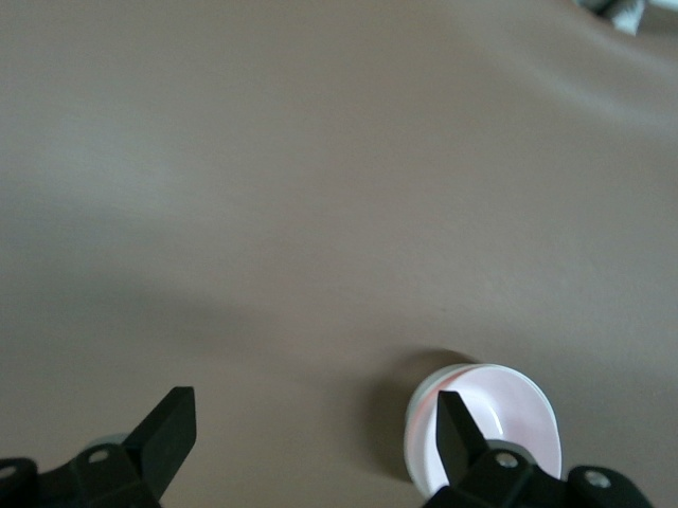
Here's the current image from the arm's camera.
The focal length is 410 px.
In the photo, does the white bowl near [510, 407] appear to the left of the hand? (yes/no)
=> No.
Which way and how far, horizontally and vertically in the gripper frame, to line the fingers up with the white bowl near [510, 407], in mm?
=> Right: 139 millimeters, down: 66 millimeters.
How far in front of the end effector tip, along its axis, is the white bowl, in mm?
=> About 145 millimeters.
